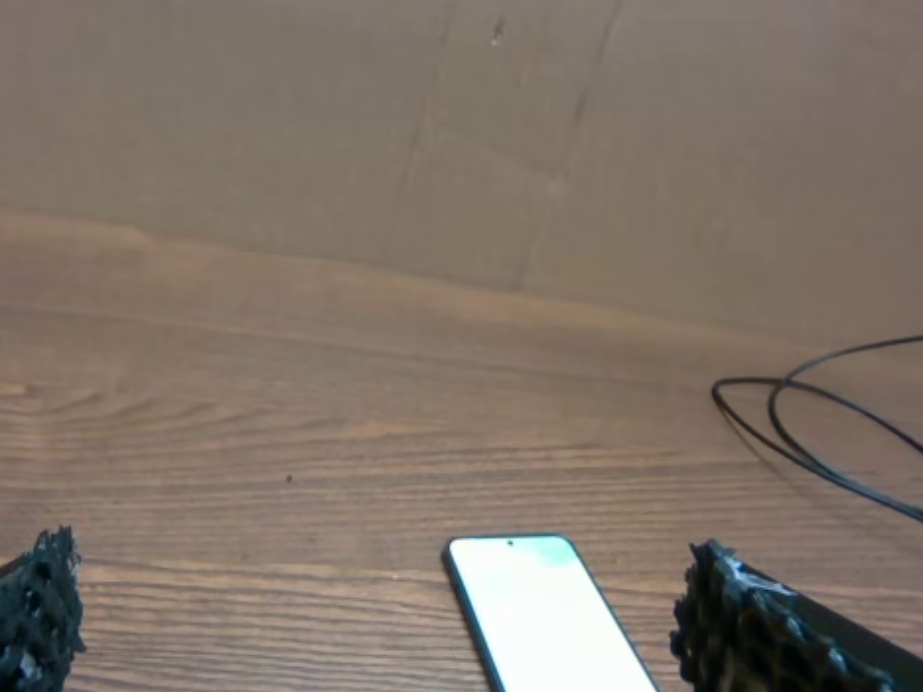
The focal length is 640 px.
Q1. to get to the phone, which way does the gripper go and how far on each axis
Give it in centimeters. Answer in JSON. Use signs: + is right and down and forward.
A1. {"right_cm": 7.9, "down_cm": 17.6, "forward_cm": 12.4}

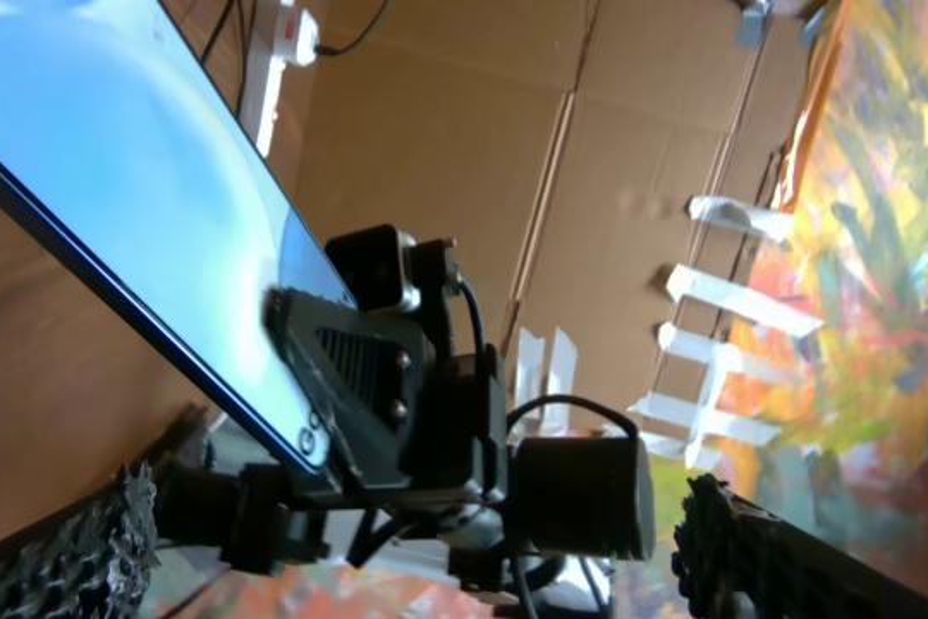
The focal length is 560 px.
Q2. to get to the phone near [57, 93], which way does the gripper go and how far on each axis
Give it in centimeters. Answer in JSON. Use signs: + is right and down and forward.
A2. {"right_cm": -7.4, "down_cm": -6.2, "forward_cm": 5.0}

